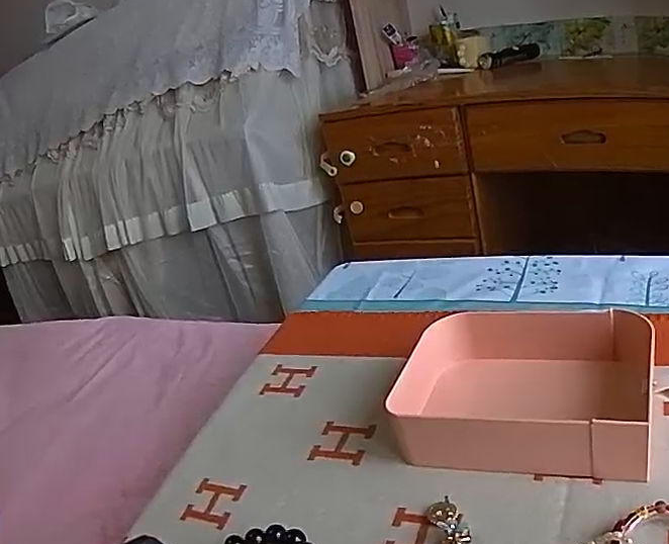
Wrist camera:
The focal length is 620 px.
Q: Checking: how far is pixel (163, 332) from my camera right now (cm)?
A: About 105.8 centimetres.
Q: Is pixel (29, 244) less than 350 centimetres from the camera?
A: Yes.
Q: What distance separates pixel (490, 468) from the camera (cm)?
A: About 38.2 centimetres.
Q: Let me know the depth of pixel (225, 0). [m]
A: About 1.516 metres.
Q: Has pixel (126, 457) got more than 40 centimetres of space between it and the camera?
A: Yes.
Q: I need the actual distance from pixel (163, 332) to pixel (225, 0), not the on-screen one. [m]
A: About 0.930 metres.
